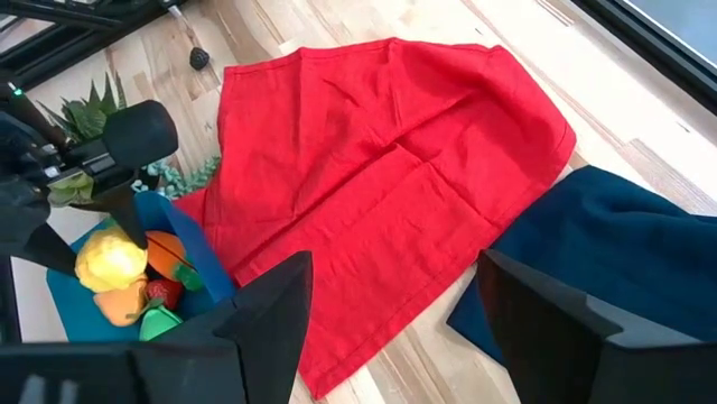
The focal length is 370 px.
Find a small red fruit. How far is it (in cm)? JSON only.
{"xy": [165, 290], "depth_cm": 34.9}
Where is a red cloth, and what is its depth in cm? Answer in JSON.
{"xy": [397, 140], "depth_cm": 38.6}
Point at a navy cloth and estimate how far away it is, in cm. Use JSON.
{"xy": [603, 235], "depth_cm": 30.4}
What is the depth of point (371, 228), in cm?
36.2
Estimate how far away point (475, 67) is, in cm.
38.5
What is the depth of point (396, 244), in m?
0.35
